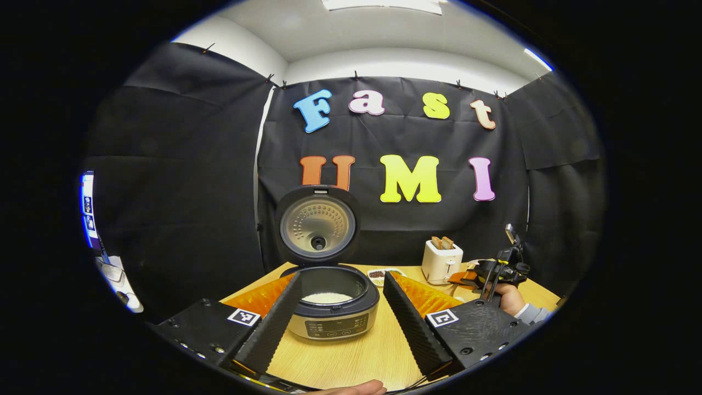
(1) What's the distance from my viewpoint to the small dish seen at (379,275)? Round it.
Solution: Approx. 67 centimetres
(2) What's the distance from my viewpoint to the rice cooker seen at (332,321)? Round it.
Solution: Approx. 24 centimetres
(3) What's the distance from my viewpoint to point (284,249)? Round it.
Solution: Approx. 42 centimetres
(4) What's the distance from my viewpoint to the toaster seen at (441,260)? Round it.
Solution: Approx. 54 centimetres
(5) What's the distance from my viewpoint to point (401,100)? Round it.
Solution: Approx. 92 centimetres
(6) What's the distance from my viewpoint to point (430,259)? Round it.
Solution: Approx. 61 centimetres
